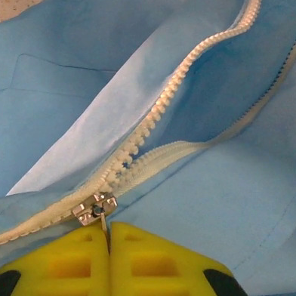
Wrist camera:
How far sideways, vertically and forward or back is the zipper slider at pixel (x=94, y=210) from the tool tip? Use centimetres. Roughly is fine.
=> 1 cm left, 0 cm up and 1 cm forward
